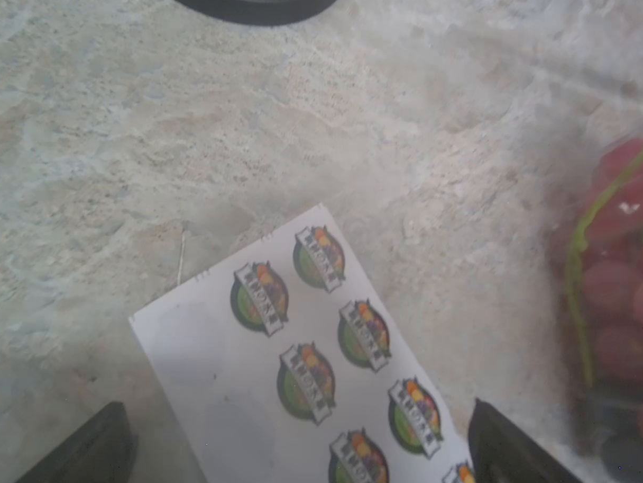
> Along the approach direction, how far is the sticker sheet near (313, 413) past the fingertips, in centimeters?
0.9
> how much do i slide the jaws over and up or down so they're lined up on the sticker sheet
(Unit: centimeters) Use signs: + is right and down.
[+0.4, +1.3]
